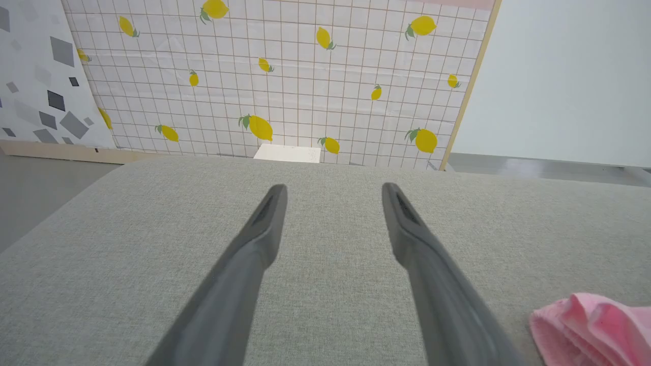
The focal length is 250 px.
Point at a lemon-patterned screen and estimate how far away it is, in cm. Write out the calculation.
Pixel: (305, 76)
Endpoints: (90, 84), (472, 84)
Size in pixels = 472 − 90 = 382 px
Physical size ≈ 124.5 cm
Distance = focal length × physical size / size in pixels = 250 × 124.5 / 382 = 81.5 cm
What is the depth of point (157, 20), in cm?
69.5
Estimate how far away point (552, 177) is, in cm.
113.6
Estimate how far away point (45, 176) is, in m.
0.899
